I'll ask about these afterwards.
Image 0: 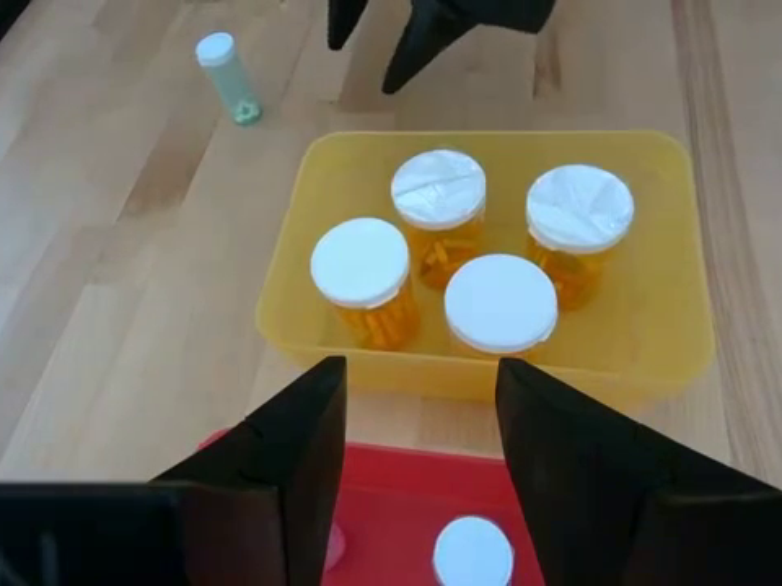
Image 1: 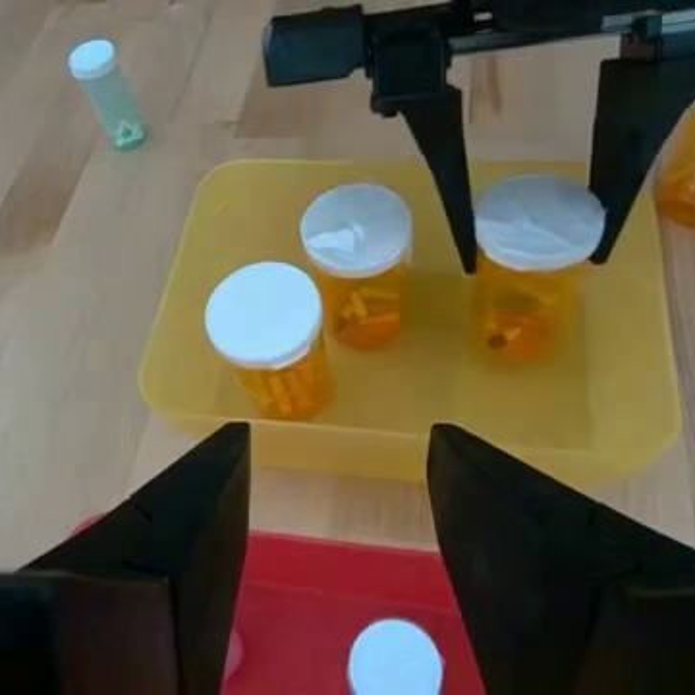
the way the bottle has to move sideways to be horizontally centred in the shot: right.
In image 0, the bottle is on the left.
